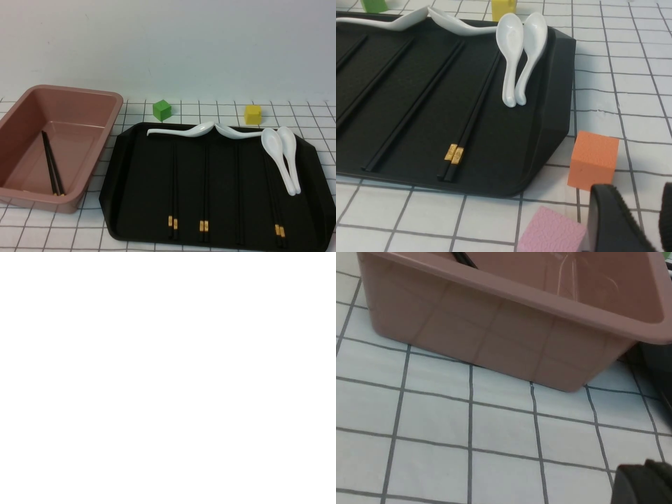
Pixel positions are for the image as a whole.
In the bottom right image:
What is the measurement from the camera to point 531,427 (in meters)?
0.301

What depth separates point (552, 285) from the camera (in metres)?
0.459

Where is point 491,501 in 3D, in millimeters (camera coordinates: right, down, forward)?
(-7, 72, 249)

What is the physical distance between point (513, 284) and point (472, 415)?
0.092 m

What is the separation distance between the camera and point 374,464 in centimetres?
24.2

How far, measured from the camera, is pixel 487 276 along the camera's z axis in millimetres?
251

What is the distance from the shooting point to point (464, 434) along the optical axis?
0.911 ft

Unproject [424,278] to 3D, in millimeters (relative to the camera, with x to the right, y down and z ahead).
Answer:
(-47, -59, 255)

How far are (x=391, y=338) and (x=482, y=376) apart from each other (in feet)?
0.239

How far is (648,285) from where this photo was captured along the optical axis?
32.1 cm

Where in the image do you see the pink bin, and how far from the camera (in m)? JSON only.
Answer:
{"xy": [511, 331], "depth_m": 0.283}

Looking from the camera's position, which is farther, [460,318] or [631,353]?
[631,353]

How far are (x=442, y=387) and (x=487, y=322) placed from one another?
59 mm

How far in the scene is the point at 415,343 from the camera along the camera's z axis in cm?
31.3

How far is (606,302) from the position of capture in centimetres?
37.9

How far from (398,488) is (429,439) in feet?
0.130

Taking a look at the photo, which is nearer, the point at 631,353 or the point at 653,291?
the point at 653,291
